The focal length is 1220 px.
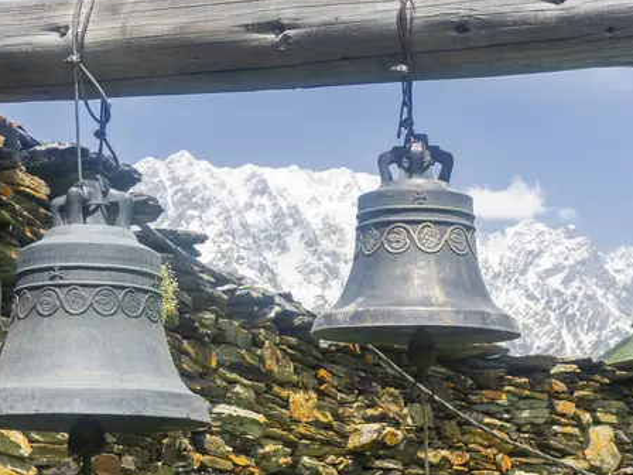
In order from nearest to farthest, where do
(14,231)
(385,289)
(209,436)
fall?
(385,289) < (14,231) < (209,436)

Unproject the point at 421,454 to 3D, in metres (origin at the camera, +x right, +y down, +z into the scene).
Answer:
(0.64, 1.32, 7.46)

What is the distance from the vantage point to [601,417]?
8.31 meters

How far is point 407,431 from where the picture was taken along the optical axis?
7.43 m

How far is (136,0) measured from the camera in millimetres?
3593

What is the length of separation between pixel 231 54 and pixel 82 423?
116 centimetres

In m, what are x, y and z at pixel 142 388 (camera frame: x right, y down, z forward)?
(-0.41, 0.35, 2.82)

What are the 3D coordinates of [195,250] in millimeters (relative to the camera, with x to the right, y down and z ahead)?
(-657, 73, 6606)

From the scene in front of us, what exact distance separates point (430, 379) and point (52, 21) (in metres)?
4.48

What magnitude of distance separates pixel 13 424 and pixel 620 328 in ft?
247

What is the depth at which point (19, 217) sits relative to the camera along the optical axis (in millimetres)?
4853

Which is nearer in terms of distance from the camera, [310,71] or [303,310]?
[310,71]

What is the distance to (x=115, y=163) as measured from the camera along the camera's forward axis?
3.36 meters

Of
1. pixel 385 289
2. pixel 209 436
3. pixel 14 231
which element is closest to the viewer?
pixel 385 289

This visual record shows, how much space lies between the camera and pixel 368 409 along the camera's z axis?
7301 millimetres

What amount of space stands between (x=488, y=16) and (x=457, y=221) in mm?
586

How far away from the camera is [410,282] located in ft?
10.5

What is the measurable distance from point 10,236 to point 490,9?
2.27 meters

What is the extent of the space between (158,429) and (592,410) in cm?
551

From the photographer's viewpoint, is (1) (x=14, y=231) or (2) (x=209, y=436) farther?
(2) (x=209, y=436)

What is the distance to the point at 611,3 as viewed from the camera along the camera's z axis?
3353 mm

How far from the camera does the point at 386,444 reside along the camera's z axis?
285 inches
